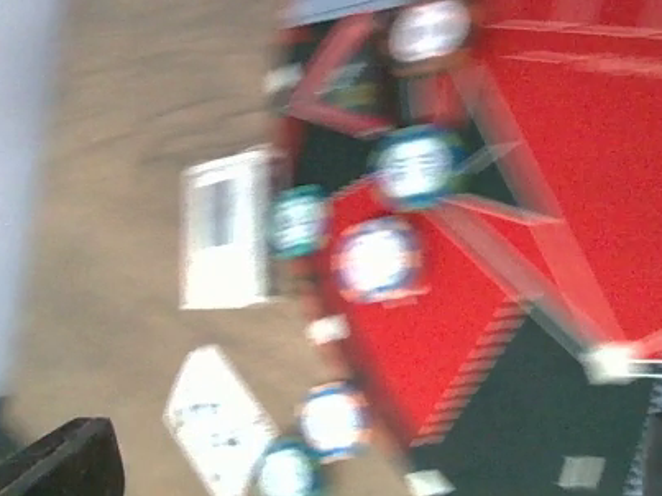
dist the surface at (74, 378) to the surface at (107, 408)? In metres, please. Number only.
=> 0.059
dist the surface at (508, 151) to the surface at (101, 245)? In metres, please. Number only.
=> 0.381
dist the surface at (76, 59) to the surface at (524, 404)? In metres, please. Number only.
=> 0.513
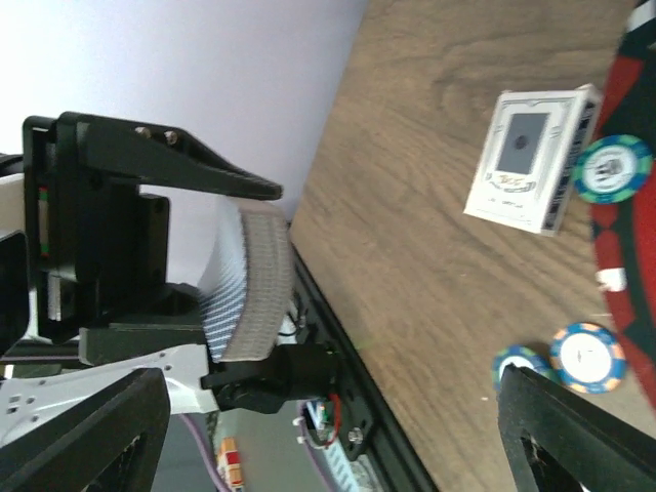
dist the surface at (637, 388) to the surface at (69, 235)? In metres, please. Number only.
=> 0.286
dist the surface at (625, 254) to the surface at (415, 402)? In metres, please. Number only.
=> 0.209
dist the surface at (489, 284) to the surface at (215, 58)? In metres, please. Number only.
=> 0.461
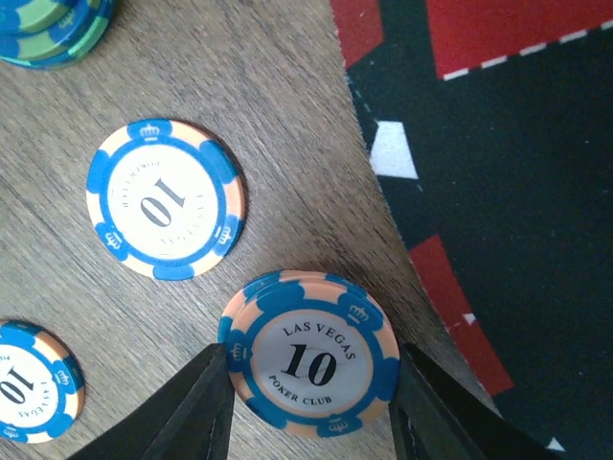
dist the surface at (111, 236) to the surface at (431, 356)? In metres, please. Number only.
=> 0.087
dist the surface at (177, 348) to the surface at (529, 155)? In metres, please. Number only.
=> 0.100
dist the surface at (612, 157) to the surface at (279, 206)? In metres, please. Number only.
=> 0.072
